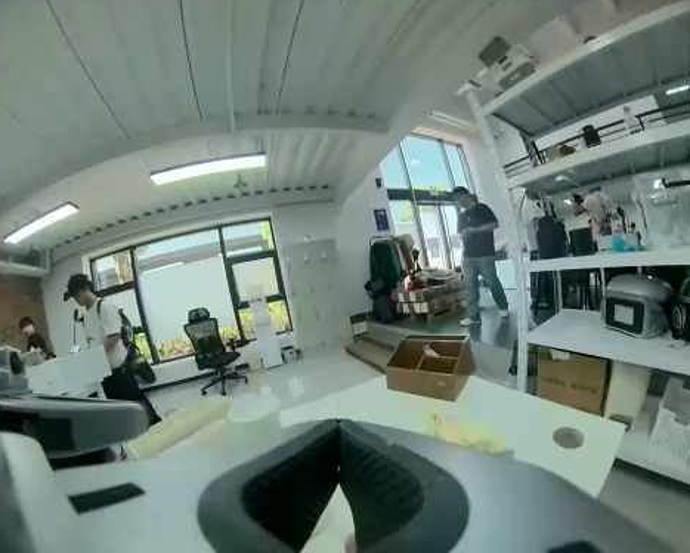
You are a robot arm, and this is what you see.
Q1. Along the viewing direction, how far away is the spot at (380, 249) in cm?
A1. It's roughly 392 centimetres from the lens.

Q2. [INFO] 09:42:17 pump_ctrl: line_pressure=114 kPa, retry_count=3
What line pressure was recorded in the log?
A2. 114 kPa

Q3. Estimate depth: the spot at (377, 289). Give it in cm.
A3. About 387 centimetres.

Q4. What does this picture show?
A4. A wide-angle view from a gripper over a white table in a bright workshop, with people standing around, large windows and metal shelves.

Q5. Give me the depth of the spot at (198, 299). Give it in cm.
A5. Roughly 335 centimetres.

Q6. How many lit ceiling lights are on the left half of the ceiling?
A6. Two

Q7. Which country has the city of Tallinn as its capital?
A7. Tallinn is the capital of Estonia.

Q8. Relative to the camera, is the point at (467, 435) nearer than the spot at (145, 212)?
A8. Yes.

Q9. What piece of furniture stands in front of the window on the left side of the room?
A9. A black office chair

